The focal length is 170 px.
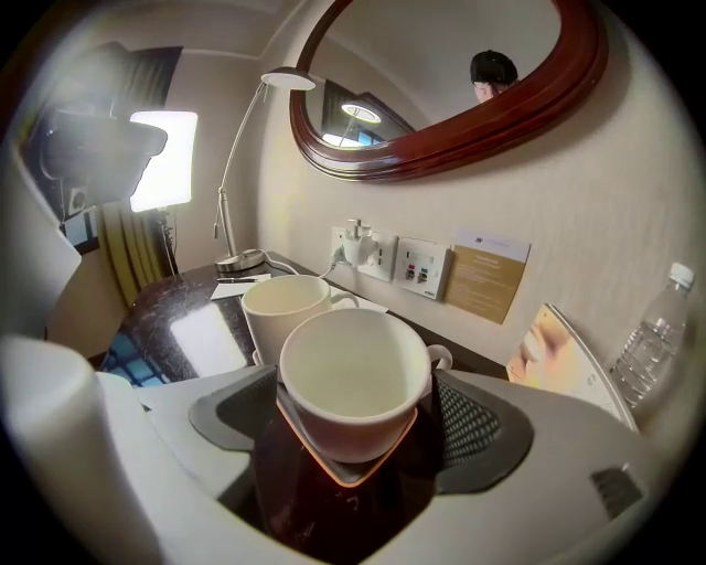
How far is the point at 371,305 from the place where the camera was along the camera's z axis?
1.085 ft

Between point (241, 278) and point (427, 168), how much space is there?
51.4cm

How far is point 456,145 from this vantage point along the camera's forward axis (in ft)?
0.512

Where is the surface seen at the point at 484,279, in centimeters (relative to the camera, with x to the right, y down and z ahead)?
(18.2, -0.8, 20.0)

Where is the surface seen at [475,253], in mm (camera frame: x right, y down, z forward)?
(169, -45, 201)

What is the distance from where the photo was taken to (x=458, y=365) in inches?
7.88

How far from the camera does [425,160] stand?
0.631ft

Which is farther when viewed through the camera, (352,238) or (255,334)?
(352,238)

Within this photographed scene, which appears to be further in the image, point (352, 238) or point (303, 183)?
point (303, 183)

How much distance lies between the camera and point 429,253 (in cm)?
24.9

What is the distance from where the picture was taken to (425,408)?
148mm

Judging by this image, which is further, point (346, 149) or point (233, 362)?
point (346, 149)

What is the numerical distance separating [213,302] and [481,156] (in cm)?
54.8

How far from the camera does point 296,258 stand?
58.5cm

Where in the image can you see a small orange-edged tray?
(351, 472)

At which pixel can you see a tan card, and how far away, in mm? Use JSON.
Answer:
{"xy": [485, 281], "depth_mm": 200}

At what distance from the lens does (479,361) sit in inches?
7.99

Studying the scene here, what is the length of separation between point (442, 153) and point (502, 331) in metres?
0.263

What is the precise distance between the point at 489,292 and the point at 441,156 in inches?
7.87
